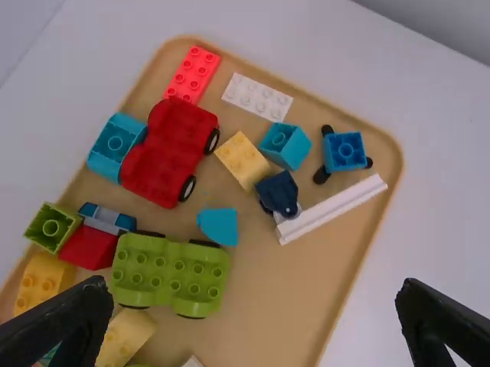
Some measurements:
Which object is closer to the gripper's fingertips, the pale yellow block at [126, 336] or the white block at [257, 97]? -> The pale yellow block
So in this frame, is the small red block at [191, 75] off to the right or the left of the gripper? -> Left
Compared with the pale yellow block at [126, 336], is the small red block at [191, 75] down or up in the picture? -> Up
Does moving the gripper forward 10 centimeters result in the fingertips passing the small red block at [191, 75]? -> Nope
